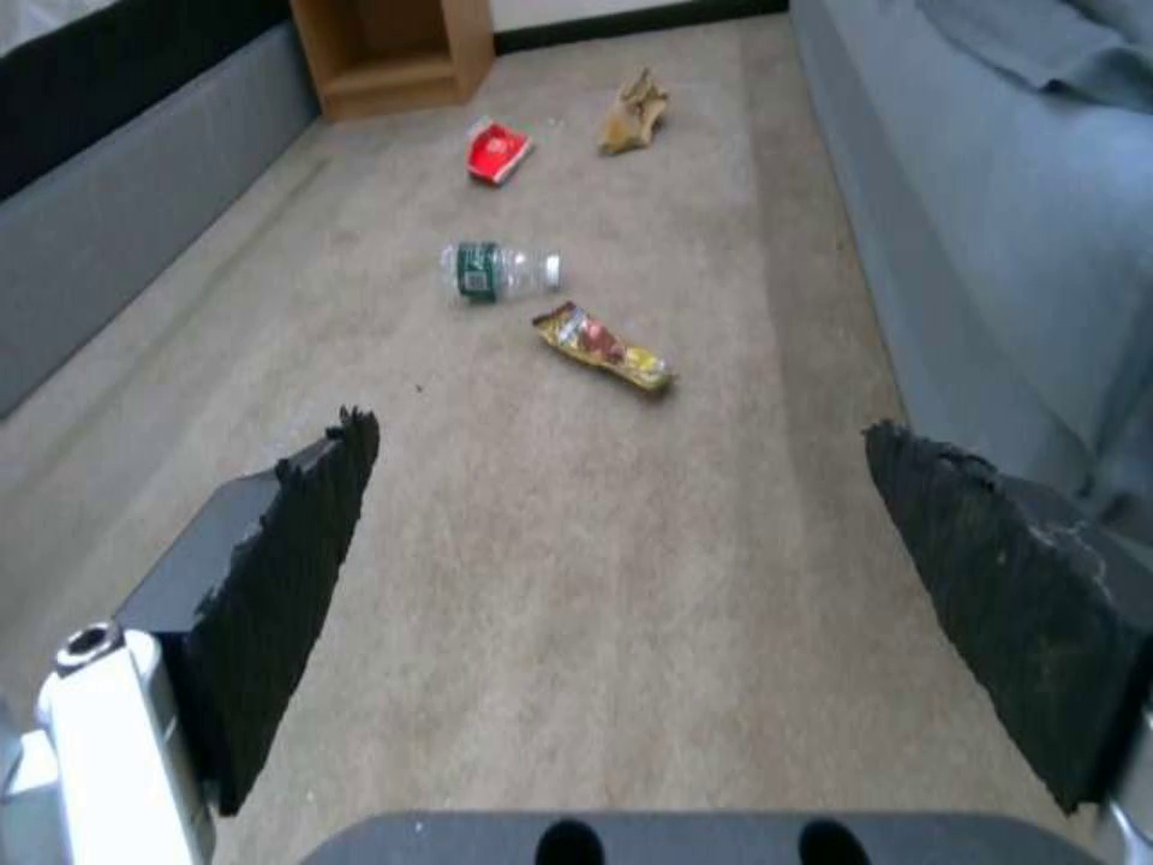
200 mm of clearance, enough for the tan paper bag located at (633, 111)? Yes.
Depth estimate for the tan paper bag located at (633, 111), please. A rough figure will do. 1139 mm.
Which is at a greater distance from the camera, the long yellow-brown wrapper located at (604, 346) or the red packet located at (497, 153)? The red packet.
